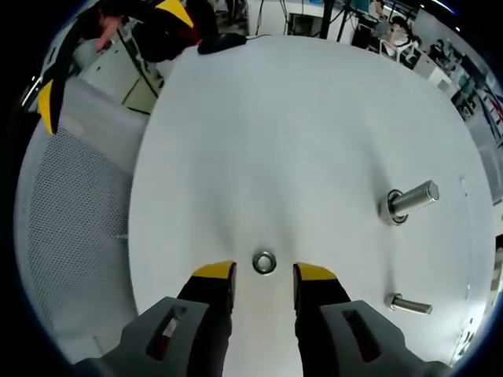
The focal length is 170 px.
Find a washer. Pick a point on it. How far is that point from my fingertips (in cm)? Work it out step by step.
Where the fingertips would meet: pixel (262, 268), depth ≈ 12.5 cm
Washer: pixel (264, 262), depth ≈ 12.4 cm
Ahead = object depth − fingertip depth = 12.4 − 12.5 = -0.1 cm
Right of the fingertips ≈ 0.1 cm
Down from the fingertips ≈ -0.6 cm
Distance = √(ahead² + right² + down²) = √((-0.1)² + 0.1² + (-0.6)²) = 0.6 cm
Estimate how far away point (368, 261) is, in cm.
11.8
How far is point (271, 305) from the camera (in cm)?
11.2
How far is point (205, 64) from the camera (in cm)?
22.6
